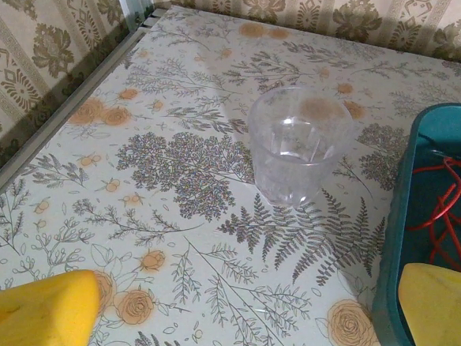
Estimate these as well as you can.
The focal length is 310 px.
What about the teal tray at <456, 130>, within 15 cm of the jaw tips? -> nope
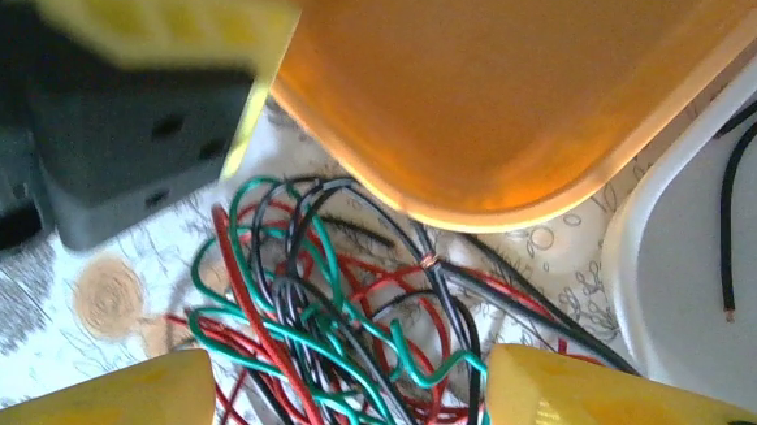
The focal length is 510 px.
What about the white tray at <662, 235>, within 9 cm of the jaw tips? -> nope
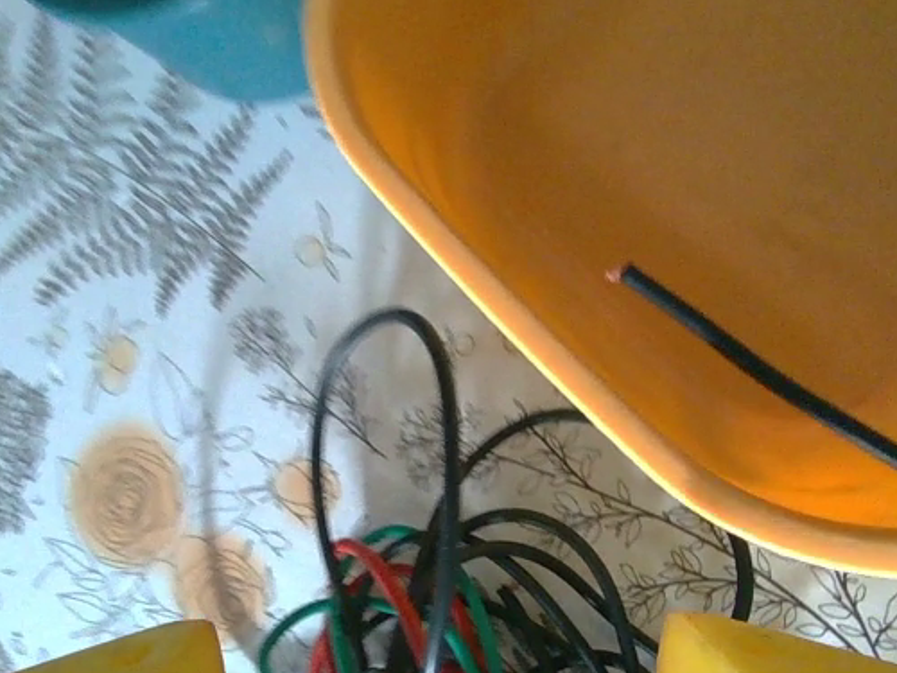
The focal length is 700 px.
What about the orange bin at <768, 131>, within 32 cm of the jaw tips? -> yep
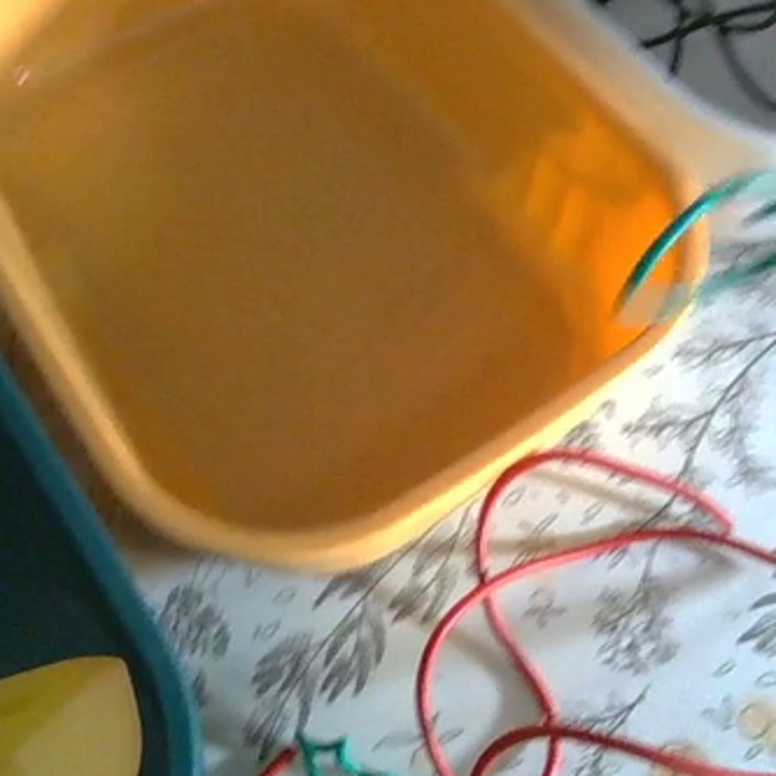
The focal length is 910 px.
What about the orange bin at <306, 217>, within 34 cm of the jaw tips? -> yep
